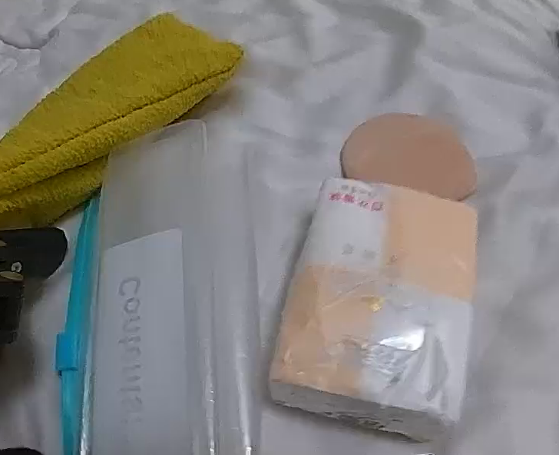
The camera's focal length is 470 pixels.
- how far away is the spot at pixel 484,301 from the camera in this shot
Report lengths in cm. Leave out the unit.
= 18
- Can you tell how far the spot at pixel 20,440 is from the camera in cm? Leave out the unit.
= 14
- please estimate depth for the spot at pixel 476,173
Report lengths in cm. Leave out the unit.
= 21
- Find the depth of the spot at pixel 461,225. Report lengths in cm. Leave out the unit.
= 17
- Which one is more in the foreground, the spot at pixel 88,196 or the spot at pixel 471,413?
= spot at pixel 471,413
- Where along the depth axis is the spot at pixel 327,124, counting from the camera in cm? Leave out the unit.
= 23
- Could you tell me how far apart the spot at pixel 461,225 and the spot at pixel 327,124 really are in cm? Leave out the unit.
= 9
